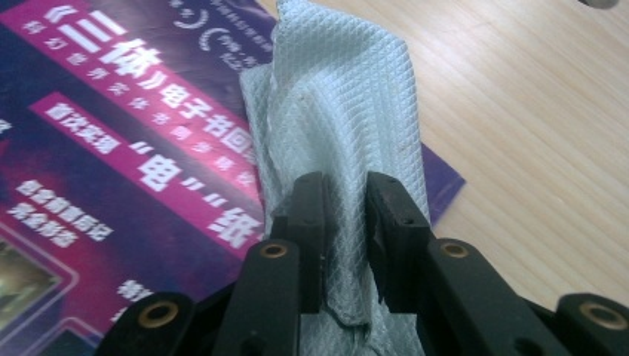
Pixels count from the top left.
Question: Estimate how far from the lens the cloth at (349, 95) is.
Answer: The cloth at (349, 95) sits about 4.2 inches away.

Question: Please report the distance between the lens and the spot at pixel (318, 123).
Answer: The depth is 3.9 inches.

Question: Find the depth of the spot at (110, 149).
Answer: It's roughly 4.3 inches from the lens.

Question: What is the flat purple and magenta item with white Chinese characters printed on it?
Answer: A printed magazine or leaflet

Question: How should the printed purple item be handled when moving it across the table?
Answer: Slide or lift it gently by an edge so the paper doesn't crease or tear.

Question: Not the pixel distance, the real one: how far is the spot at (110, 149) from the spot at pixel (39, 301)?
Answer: Roughly 2.0 inches.

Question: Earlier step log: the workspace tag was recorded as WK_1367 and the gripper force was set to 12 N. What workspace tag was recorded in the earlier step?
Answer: The recorded workspace tag was WK_1367.

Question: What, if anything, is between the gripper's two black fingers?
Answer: A folded, pale blue-green textured cloth is between the fingers.

